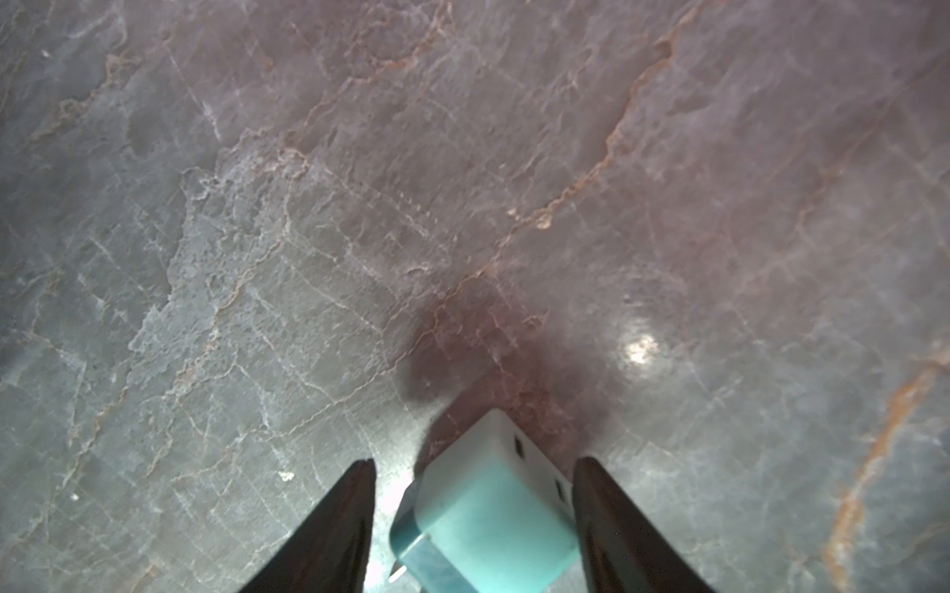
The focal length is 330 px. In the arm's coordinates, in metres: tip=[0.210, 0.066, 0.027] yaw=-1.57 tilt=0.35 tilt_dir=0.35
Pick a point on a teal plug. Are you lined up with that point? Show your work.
Teal plug: pixel (488, 517)
Going straight down, the gripper lands at: (471, 480)
Offset right in the image ≈ 0.005 m
Offset up in the image ≈ -0.003 m
Image right, in the arm's axes = (cos(yaw), sin(yaw)) = (cos(-1.57), sin(-1.57)) = (0.001, -1.000)
Image up, in the arm's axes = (-sin(yaw), cos(yaw)) = (1.000, 0.001)
Move = offset right × image right + offset up × image up = 0.005 × (0.001, -1.000) + (-0.003) × (1.000, 0.001) = (-0.003, -0.005) m
New position = tip + move = (0.210, 0.066) + (-0.003, -0.005) = (0.207, 0.061) m
Length of the move = √((-0.003)² + (-0.005)²) = 0.006 m
Lined up (within 0.02 m)? 0.006 < 0.02, so yes
